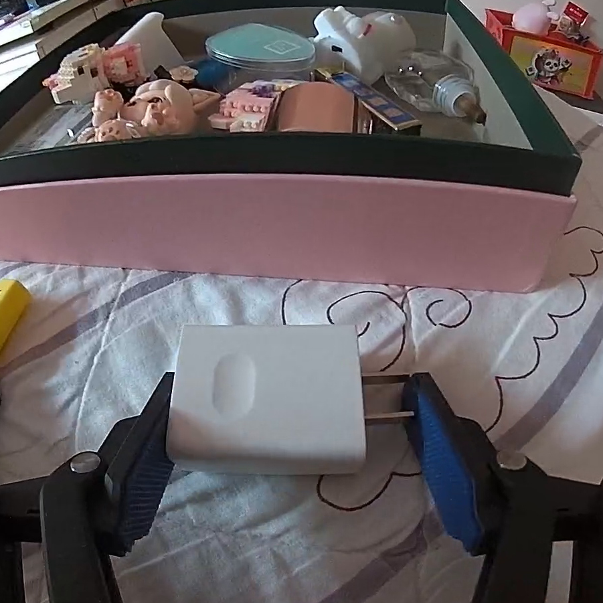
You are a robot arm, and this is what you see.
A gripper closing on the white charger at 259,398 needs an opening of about 2 inches.
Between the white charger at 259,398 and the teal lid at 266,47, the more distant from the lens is the teal lid.
